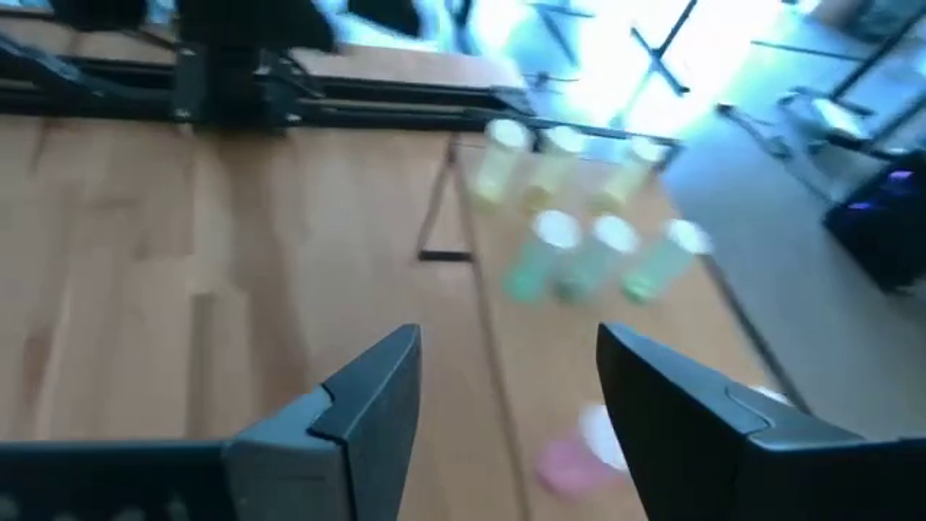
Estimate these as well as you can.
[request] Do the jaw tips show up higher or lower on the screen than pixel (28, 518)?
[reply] In the shot, the jaw tips appear higher than pixel (28, 518).
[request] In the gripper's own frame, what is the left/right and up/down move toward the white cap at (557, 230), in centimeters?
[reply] It's 3.9 centimeters to the right and 2.5 centimeters down in the gripper's frame.
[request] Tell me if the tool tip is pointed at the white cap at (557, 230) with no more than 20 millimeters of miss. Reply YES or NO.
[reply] NO
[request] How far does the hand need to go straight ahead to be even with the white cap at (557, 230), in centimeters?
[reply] 17.2 centimeters along the approach axis.
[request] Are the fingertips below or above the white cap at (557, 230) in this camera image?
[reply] In the camera image, the fingertips are below the white cap at (557, 230).
